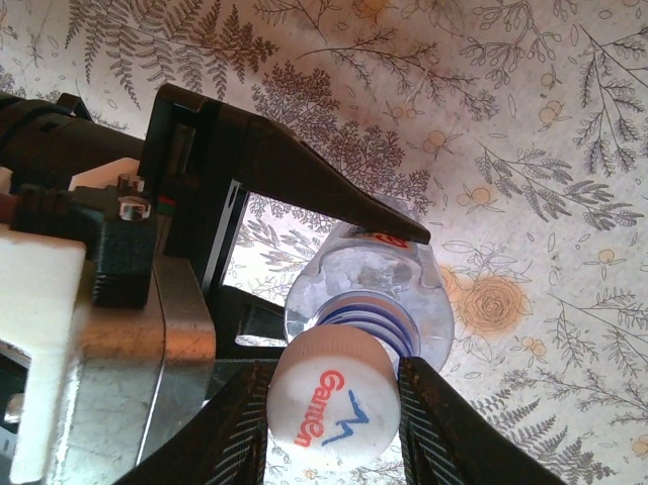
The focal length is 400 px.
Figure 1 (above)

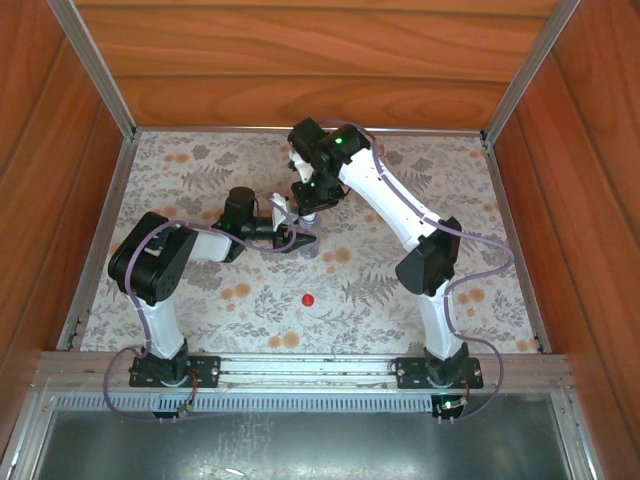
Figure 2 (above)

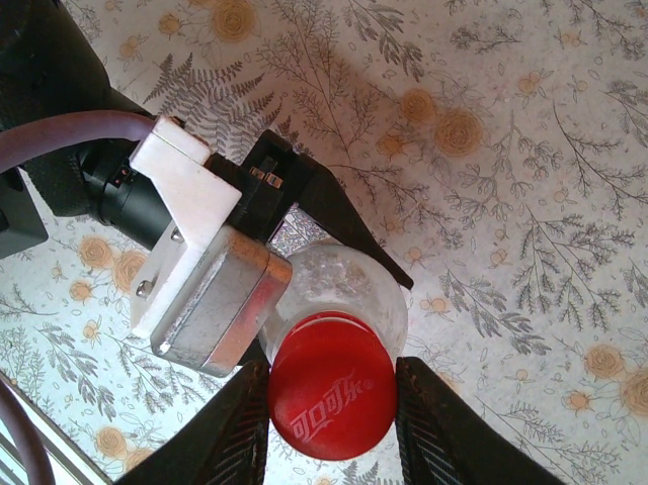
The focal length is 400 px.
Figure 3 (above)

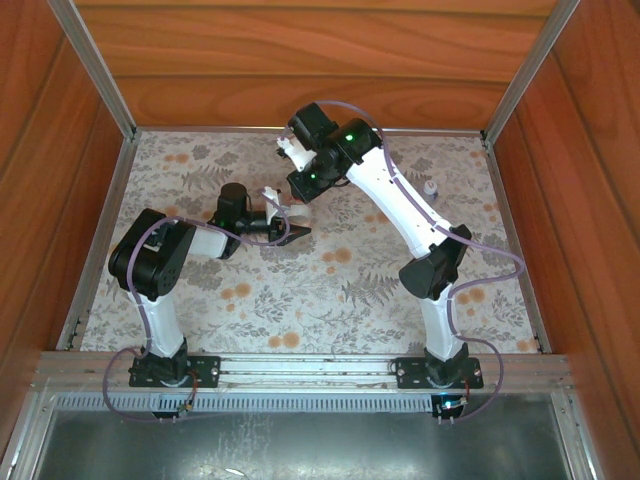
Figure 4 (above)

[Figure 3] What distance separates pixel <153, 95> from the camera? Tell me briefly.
Roughly 346 mm.
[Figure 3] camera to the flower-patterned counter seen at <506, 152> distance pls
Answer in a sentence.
The camera is 318 mm from the flower-patterned counter seen at <506, 152>.
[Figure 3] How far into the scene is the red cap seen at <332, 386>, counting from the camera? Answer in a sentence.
I'd estimate 89 mm.
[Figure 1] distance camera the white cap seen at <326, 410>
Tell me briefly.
About 88 mm.
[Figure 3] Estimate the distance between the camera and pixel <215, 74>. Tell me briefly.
Roughly 340 mm from the viewpoint.
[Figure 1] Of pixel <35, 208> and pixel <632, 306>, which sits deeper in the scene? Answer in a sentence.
The more distant is pixel <632, 306>.
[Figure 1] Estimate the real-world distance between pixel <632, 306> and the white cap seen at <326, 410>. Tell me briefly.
Just about 264 mm.
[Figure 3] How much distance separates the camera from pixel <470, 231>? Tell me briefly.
Around 323 mm.
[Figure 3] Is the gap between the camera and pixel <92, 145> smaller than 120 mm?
No.
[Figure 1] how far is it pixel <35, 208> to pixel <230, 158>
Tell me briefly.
Somewhere around 60 mm.
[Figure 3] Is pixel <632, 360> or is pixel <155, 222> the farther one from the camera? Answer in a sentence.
Pixel <632, 360> is further away.
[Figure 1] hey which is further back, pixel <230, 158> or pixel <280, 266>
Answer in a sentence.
That's pixel <280, 266>.
